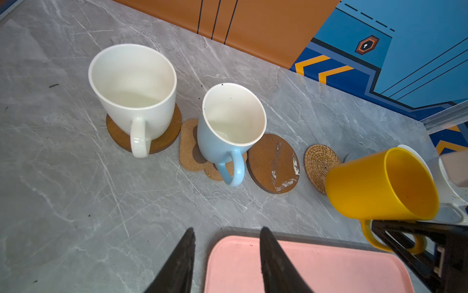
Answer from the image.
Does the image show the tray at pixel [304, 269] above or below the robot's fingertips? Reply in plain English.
In the image, the tray at pixel [304, 269] is below the robot's fingertips.
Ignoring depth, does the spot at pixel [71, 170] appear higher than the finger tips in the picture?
Yes.
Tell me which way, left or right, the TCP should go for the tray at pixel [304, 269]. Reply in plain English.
The side of the gripper that the tray at pixel [304, 269] is on is the right.
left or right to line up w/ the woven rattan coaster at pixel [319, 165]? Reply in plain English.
With respect to the fingers, the woven rattan coaster at pixel [319, 165] is located on the right.
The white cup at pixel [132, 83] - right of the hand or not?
No
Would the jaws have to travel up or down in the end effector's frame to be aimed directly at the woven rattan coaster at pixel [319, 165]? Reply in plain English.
In the end effector's frame, pointing straight at the woven rattan coaster at pixel [319, 165] requires the gripper to move down.
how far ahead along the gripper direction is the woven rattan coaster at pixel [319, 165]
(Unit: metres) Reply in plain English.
Projected onto the approach axis, the distance from the fingertips to the woven rattan coaster at pixel [319, 165] comes to 0.229 m.
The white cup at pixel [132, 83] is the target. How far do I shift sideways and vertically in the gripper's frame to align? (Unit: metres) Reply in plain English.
The sideways and vertical offset from the gripper's axis to the white cup at pixel [132, 83] is 0.124 m to the left and 0.057 m up.
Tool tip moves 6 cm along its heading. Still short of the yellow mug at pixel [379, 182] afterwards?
Yes
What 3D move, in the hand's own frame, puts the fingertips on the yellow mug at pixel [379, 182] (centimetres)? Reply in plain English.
In the gripper frame, the offset from the fingertips to the yellow mug at pixel [379, 182] is 18.5 cm to the right, 4.0 cm down and 9.4 cm forward.
